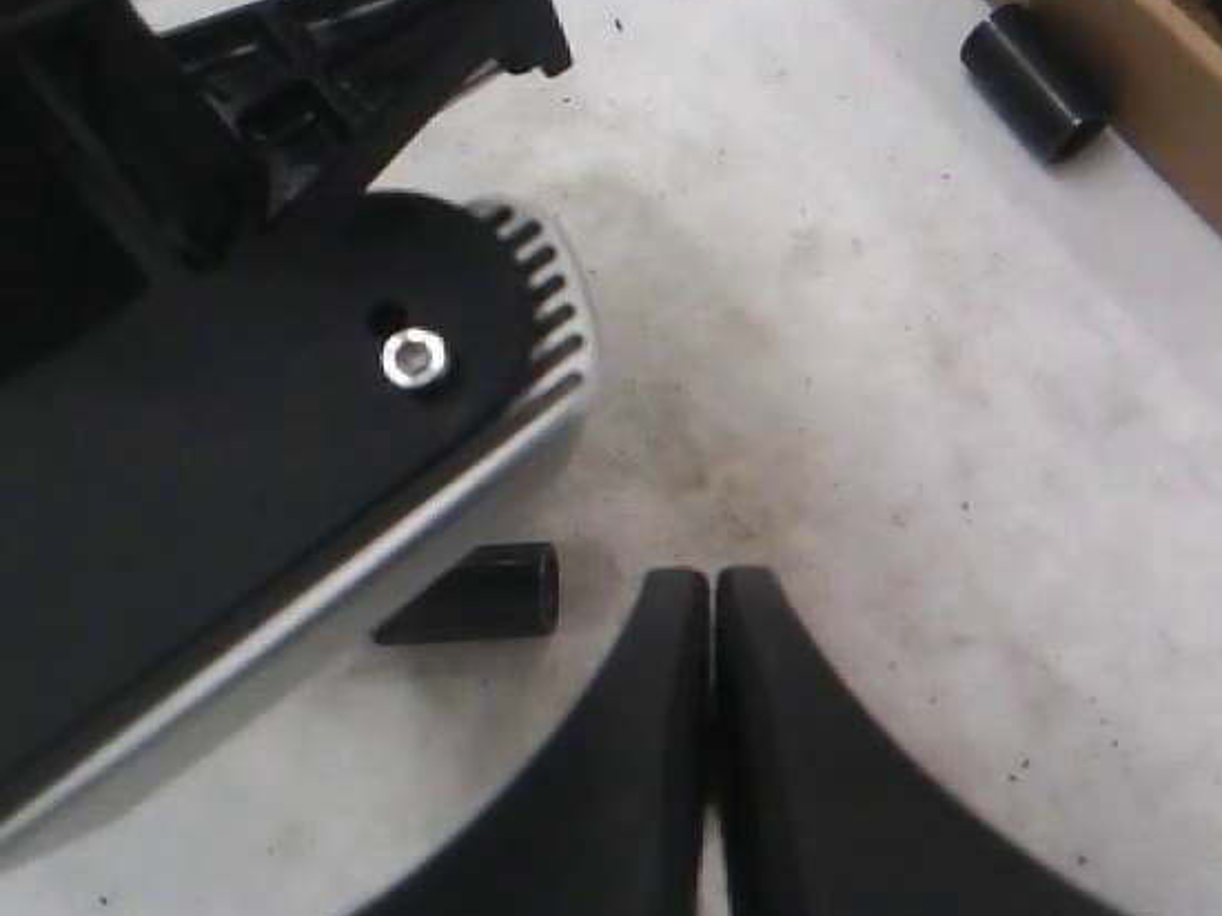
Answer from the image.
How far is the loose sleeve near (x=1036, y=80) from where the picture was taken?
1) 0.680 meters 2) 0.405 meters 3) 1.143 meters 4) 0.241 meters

4

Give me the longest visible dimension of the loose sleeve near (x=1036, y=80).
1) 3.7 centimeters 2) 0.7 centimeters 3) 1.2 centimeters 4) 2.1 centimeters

1

